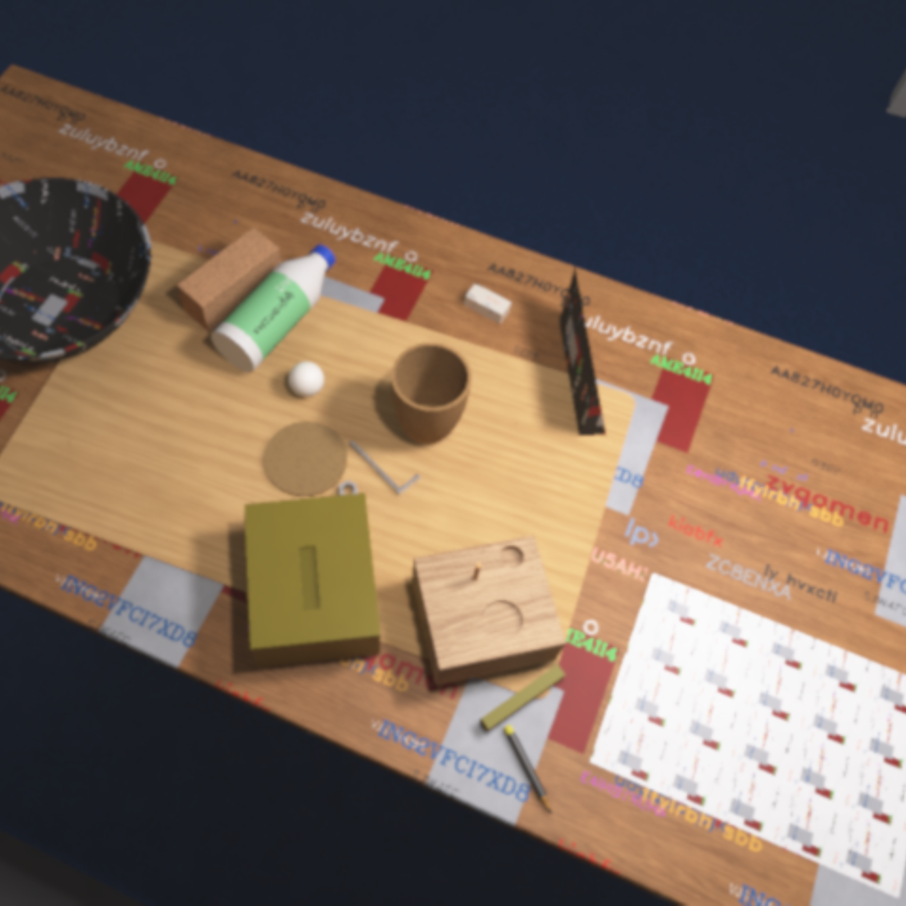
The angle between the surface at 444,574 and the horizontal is 0 degrees.
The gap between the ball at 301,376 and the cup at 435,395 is 3.5 in.
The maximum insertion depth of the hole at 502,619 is 0.2 in.
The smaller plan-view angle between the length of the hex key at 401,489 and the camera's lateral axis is 46 degrees.
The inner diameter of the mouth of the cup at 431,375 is 3.0 in.
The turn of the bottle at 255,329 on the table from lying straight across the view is 56 degrees.
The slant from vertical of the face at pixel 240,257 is 90 degrees.
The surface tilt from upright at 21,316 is 90 degrees.
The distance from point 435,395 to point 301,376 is 6.0 in.
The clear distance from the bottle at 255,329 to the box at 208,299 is 0.4 in.
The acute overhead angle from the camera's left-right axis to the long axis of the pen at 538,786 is 63 degrees.
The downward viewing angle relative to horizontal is 62 degrees.
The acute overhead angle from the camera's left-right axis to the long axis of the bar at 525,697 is 36 degrees.
